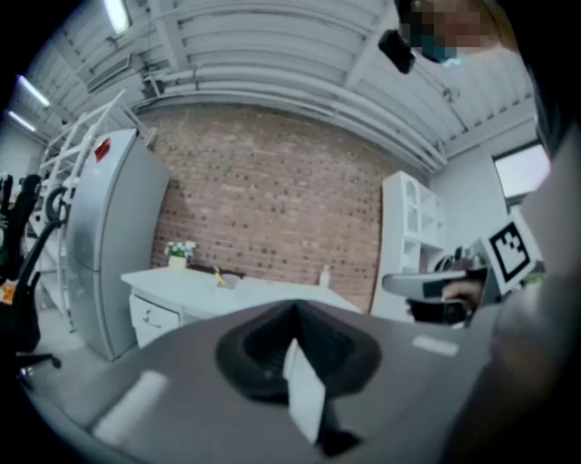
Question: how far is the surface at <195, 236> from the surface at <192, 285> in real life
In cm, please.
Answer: 50.9 centimeters

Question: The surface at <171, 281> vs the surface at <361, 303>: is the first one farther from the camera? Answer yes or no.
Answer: no

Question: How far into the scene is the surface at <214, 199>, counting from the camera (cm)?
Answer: 101.7 centimeters

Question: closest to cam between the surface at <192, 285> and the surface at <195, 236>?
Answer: the surface at <192, 285>

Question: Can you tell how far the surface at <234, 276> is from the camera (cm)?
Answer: 63.4 centimeters

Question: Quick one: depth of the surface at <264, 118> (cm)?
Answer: 117.1 centimeters

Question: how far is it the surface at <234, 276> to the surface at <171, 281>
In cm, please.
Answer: 34.1 centimeters

